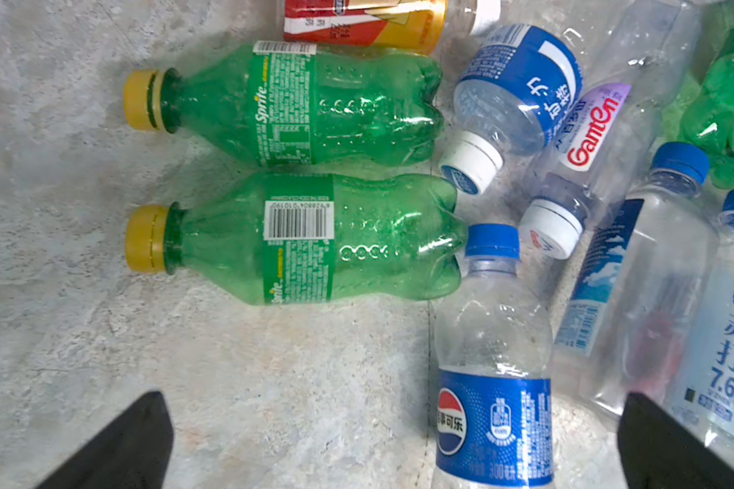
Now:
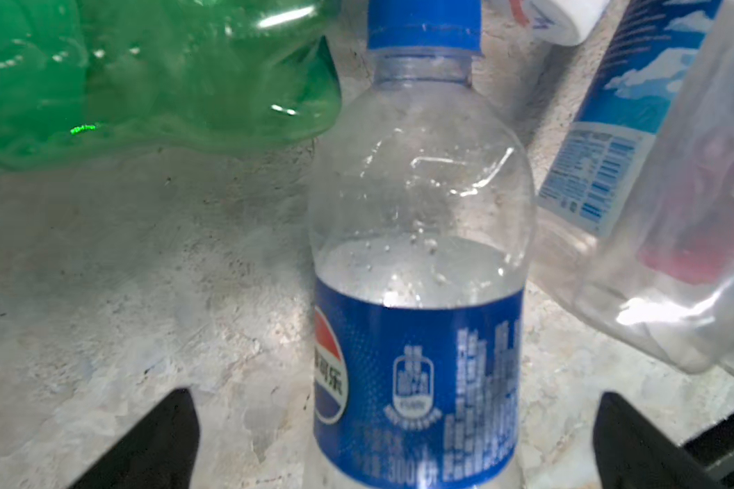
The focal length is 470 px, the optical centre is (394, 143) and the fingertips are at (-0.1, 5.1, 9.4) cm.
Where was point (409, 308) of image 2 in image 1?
[497, 377]
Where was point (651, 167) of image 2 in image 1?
[606, 319]
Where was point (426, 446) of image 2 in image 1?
[508, 456]
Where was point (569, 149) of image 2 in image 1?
[568, 314]
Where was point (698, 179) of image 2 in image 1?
[631, 327]
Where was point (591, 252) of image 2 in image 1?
[583, 365]
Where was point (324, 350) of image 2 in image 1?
[449, 410]
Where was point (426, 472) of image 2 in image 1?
[509, 472]
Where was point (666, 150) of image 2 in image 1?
[613, 311]
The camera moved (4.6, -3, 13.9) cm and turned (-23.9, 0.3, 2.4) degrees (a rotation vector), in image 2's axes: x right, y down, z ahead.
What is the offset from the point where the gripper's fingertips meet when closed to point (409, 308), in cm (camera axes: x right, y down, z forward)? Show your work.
Match in image 1: (497, 377)
Lens distortion: small, but non-square pixels can throw off triangulation
Depth by eye: about 10.2 cm
Right of the camera: about 0.3 cm
Down from the camera: about 3.4 cm
Offset = (right, down, depth) - fingertips = (0.3, 3.4, 10.2) - (-0.1, 5.1, 9.4) = (0.4, -1.7, 0.8) cm
Would closing now pinch that exact spot? maybe
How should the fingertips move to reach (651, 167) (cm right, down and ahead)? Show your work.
Match in image 1: (606, 319)
Lens distortion: small, but non-square pixels can throw off triangulation
Depth by eye: about 11.7 cm
Right of the camera = (x - centre x) * depth / focal length = (651 - 394) * 11.7 / 470 = 6.4 cm
Down from the camera = (y - centre y) * depth / focal length = (167 - 143) * 11.7 / 470 = 0.6 cm
Offset = (right, down, depth) - fingertips = (6.4, 0.6, 11.7) - (-0.1, 5.1, 9.4) = (6.5, -4.5, 2.3) cm
Would closing now pinch that exact spot? no
